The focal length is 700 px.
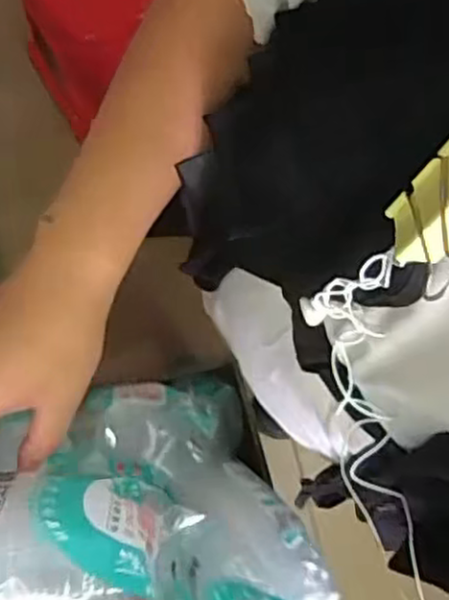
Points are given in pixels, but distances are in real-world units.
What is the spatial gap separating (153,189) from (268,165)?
90mm

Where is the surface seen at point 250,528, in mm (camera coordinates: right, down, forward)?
(24, 208, 669)

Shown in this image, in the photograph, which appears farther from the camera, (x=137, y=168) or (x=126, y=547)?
(x=137, y=168)

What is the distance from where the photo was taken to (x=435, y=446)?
0.357 metres

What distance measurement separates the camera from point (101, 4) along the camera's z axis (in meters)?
1.272

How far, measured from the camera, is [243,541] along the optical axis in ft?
2.159

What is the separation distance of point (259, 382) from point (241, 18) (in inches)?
10.25

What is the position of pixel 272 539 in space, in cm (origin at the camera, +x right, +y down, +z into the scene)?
(4.4, 21.5, 66.4)

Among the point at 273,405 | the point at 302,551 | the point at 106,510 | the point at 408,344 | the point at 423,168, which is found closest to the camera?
the point at 423,168

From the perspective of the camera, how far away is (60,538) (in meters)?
0.361

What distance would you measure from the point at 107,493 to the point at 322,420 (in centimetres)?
16.1

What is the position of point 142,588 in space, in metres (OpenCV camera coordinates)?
(-0.039, 0.136, 0.348)

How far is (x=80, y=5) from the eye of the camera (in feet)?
4.126

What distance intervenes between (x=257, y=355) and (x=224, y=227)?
0.163m

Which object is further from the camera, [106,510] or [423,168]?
[106,510]

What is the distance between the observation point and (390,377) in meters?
0.374

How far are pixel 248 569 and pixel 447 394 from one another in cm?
37.3

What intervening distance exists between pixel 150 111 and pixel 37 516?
23.2cm

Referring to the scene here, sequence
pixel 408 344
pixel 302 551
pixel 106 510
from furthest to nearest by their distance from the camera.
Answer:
pixel 302 551 > pixel 106 510 > pixel 408 344

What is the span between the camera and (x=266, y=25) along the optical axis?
40.6 cm

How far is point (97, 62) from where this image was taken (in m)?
1.383

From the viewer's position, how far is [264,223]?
363mm

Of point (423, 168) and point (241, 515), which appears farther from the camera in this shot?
point (241, 515)
